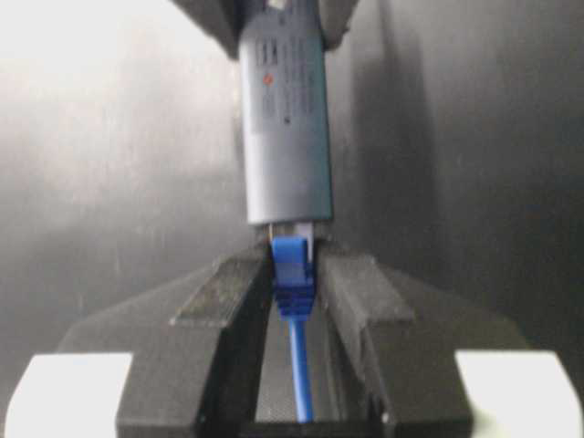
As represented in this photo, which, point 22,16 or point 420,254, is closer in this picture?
point 420,254

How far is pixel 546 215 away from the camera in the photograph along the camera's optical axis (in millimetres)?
212

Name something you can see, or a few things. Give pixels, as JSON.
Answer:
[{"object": "LAN cable", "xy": [294, 275]}]

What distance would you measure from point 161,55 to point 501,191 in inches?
5.80

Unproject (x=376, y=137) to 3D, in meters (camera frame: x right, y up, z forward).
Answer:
(0.034, 0.035, 0.228)

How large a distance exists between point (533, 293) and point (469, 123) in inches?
2.61

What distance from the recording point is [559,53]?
22.2cm

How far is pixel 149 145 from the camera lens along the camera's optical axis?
24.2 cm

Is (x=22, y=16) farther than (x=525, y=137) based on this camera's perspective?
Yes

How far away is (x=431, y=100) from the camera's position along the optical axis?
22.7 centimetres

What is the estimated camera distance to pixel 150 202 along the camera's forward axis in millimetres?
238

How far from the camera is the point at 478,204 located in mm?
217

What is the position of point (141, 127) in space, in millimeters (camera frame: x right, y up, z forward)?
(-60, 41, 244)

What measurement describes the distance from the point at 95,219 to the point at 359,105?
0.12m

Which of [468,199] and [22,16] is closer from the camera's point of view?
[468,199]

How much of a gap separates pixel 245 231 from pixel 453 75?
100mm

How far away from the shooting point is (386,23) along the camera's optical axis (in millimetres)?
235

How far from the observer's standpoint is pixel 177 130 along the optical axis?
0.24 meters
